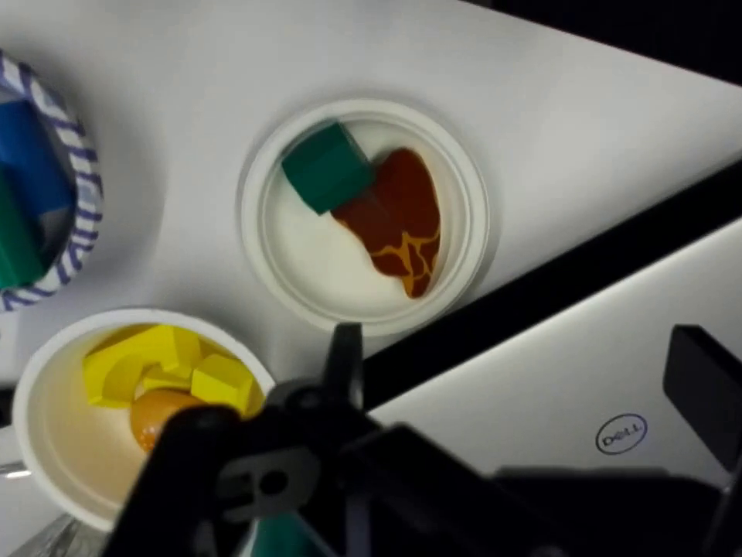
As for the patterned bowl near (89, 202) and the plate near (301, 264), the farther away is the plate.
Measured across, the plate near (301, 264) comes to 15 centimeters.
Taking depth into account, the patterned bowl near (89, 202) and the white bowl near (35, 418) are 13 centimeters apart.
